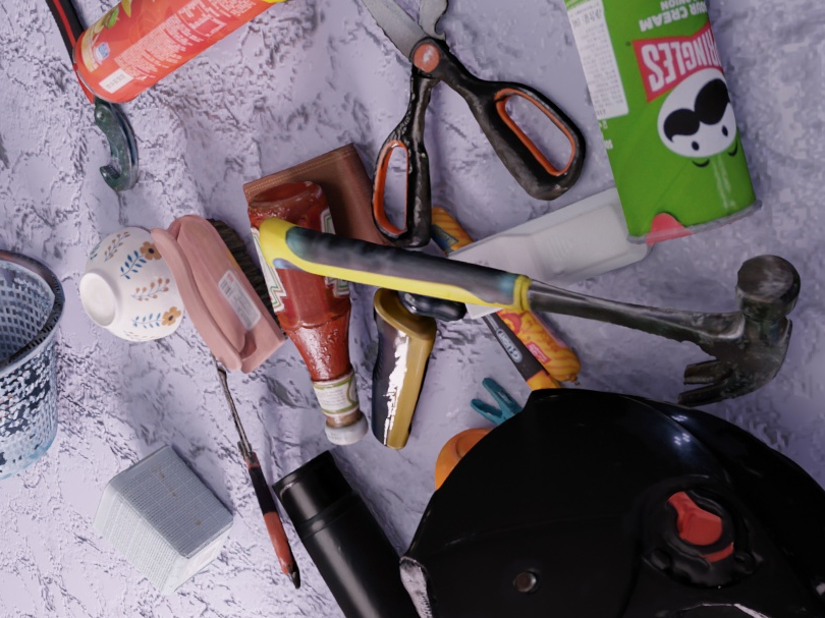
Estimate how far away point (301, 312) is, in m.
0.68
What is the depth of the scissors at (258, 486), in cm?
82.5
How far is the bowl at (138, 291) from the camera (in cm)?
89.7
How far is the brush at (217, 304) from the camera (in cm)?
79.4
